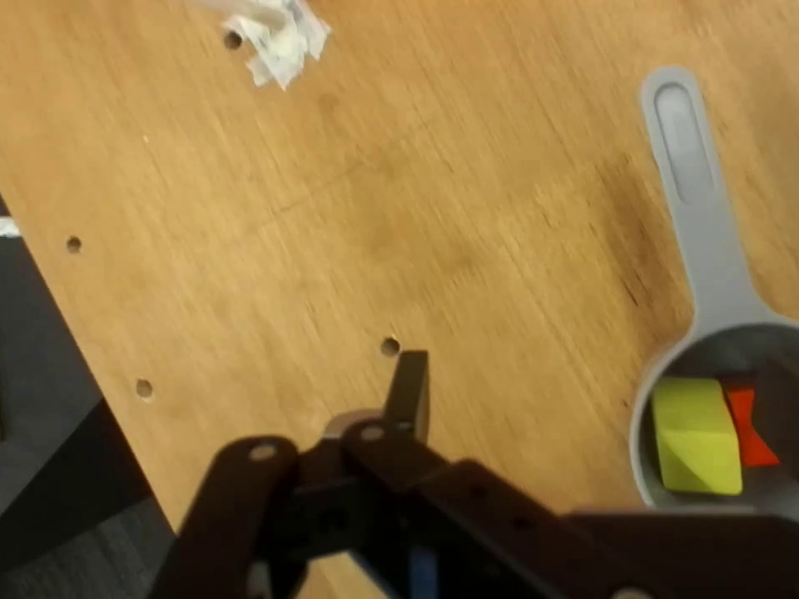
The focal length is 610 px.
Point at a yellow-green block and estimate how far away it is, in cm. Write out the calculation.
Pixel: (697, 442)
Edges: (689, 378), (702, 491)
Apparent size = √((702 - 689)² + (491 - 378)²) = 114 px
Real size ≈ 4.3 cm
Depth = focal length · real size / apparent size = 610 · 4.3 / 114 = 23.0 cm
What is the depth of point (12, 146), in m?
0.309
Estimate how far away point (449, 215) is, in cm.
27.2
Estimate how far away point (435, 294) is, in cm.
27.6
